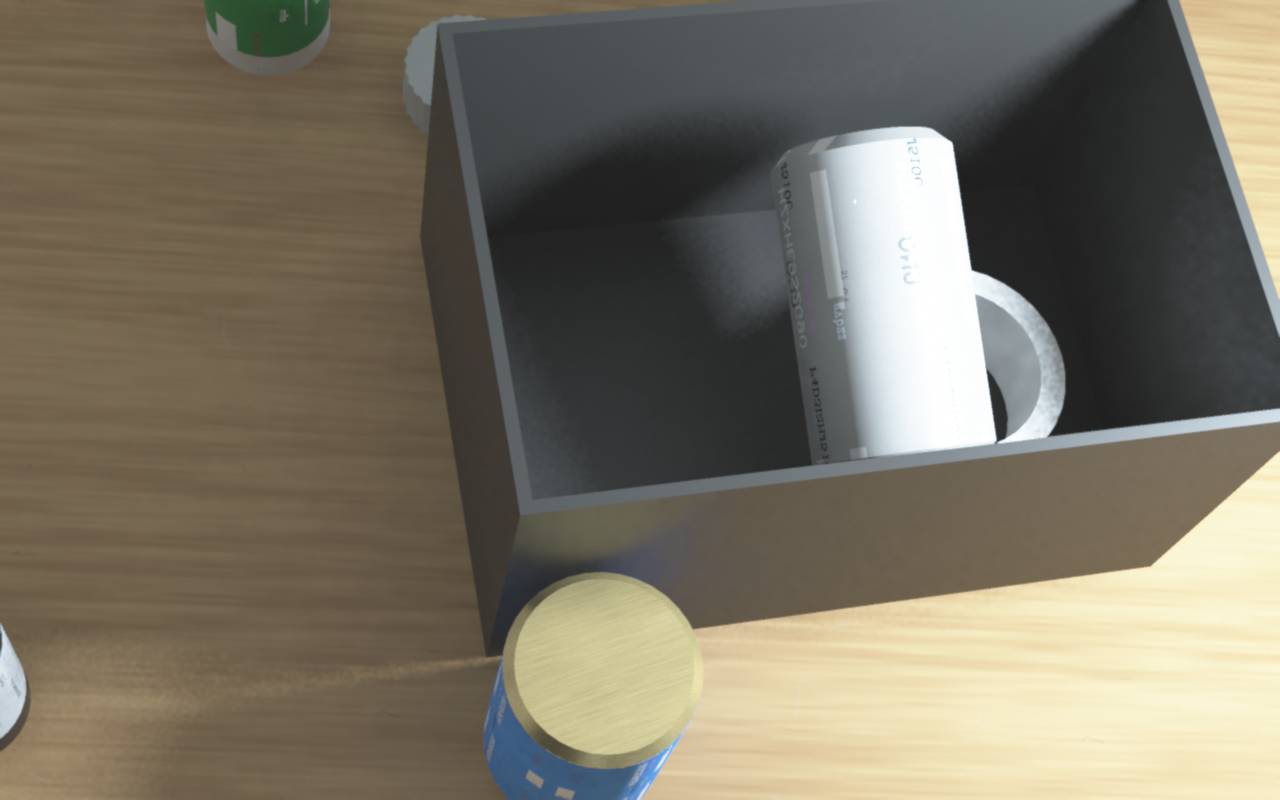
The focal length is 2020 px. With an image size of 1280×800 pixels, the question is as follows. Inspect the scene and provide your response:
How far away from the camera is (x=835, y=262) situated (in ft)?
2.581

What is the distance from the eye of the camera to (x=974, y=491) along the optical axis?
0.755m

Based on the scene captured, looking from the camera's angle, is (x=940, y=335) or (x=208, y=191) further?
(x=208, y=191)

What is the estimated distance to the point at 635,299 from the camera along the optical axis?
91.6cm

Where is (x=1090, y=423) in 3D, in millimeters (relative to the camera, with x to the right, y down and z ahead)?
(206, 11, 923)

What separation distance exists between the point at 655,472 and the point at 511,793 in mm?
159

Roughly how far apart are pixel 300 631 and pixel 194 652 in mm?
44

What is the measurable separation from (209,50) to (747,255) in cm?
26.9

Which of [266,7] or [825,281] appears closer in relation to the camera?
[825,281]

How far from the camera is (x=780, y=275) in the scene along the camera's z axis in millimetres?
932

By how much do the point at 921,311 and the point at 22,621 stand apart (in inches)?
15.09

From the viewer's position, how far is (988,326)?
903 mm

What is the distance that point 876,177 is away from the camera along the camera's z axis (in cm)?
78.3

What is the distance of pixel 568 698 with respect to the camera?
72.6 centimetres

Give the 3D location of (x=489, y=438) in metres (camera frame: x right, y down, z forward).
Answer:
(-0.056, 0.014, 0.748)

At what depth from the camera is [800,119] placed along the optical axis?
871 millimetres
